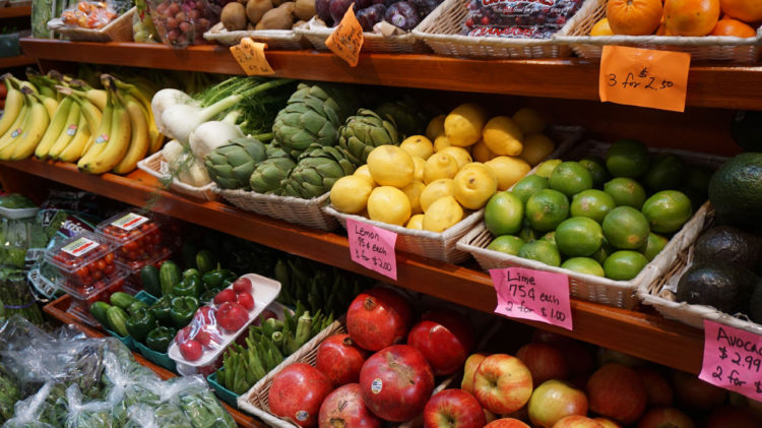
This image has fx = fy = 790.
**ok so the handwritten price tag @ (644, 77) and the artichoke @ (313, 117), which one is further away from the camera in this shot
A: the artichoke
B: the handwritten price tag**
A

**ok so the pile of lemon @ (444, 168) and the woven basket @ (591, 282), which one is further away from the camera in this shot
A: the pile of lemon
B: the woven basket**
A

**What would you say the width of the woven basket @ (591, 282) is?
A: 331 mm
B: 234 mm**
B

